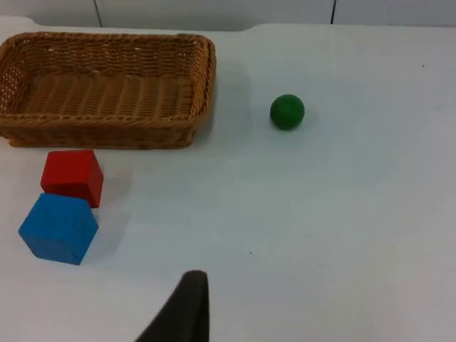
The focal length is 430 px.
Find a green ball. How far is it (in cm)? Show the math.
Location: (287, 112)
Edge pixels: (287, 94), (287, 130)
Apparent span = 130 - 94 = 36 px
Actual span ≈ 4.5 cm
Distance from the camera = focal length * actual span / apparent span = 430 * 4.5 / 36 = 53.8 cm
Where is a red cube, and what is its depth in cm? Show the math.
Location: (70, 176)
Edge pixels: (45, 166), (102, 182)
Apparent span = sqrt((102 - 45)^2 + (182 - 166)^2) = 59 px
Actual span ≈ 6.5 cm
Distance from the camera = focal length * actual span / apparent span = 430 * 6.5 / 59 = 47.4 cm
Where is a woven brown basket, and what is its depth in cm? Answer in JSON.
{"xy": [204, 92], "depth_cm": 52.4}
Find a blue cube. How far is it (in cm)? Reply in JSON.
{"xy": [58, 228], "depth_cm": 41.5}
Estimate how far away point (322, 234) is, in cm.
46.3
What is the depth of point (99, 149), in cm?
55.4
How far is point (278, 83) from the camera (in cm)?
63.0
